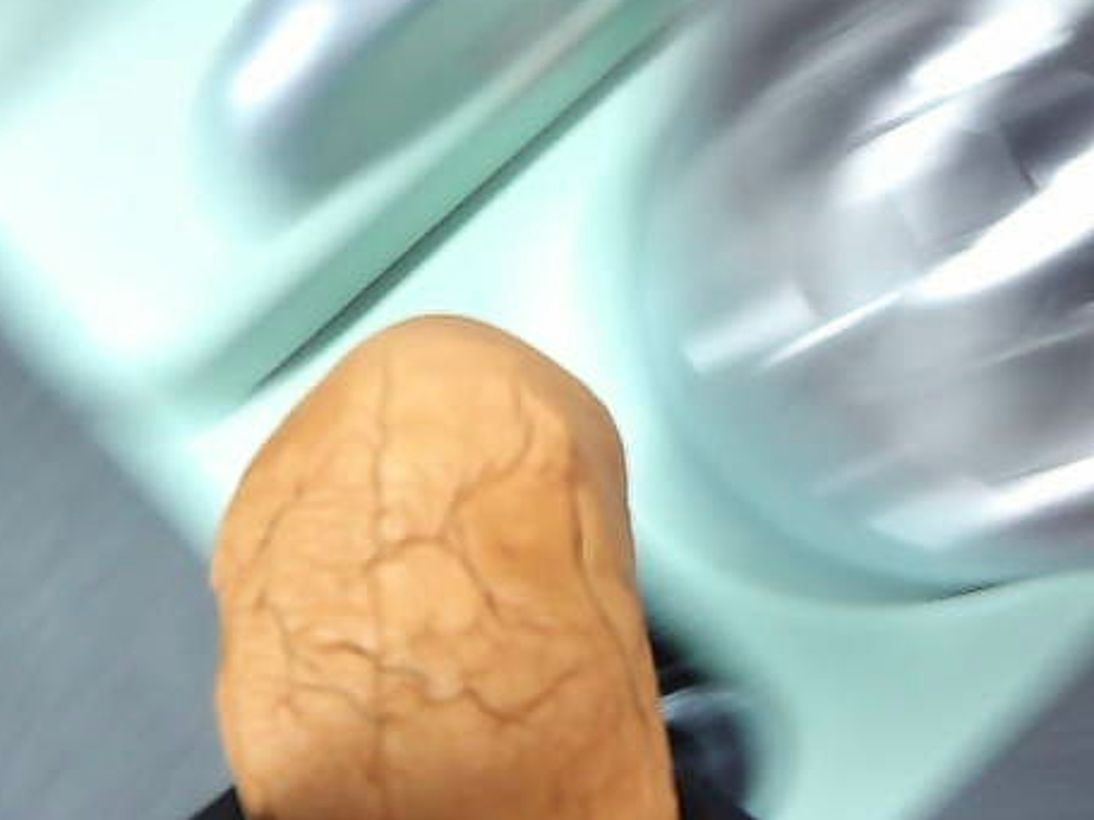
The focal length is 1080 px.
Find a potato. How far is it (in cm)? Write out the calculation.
Pixel: (440, 725)
Endpoints: (228, 755), (655, 689)
Apparent size = sqrt((655 - 228)^2 + (755 - 689)^2) = 432 px
True size ≈ 4.6 cm
Depth = focal length * true size / apparent size = 1080 * 4.6 / 432 = 11.5 cm
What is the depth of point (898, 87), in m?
0.171
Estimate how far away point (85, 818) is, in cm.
30.9
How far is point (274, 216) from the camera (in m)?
0.233
